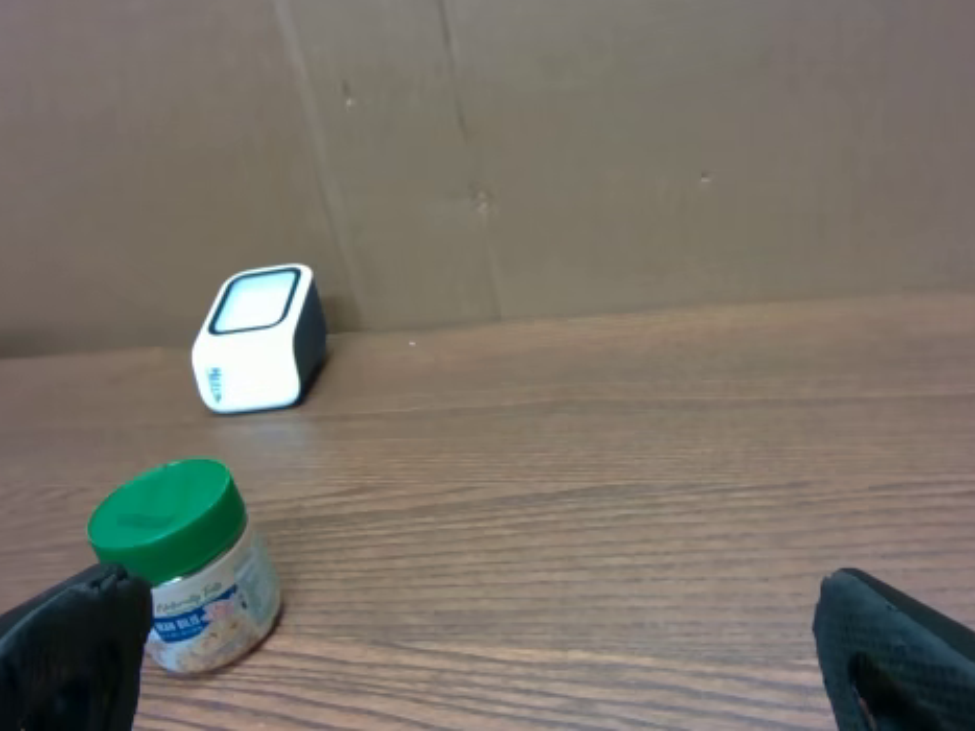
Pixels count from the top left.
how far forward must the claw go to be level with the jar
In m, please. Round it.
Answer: 0.16
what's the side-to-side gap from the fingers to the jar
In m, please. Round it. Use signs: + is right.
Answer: -0.14
